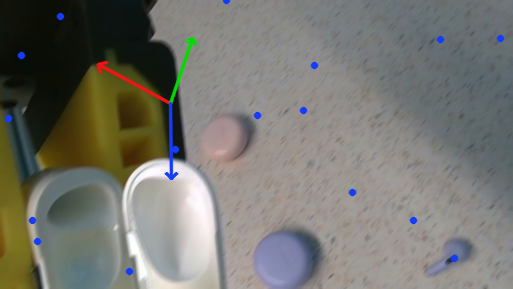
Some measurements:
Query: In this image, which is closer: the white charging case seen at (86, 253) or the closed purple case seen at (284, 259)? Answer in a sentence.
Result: That would be the white charging case.
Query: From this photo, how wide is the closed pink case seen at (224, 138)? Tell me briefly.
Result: Around 0.049 m, I'd say.
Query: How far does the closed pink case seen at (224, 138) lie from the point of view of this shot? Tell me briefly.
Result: Estimated at 0.360 m.
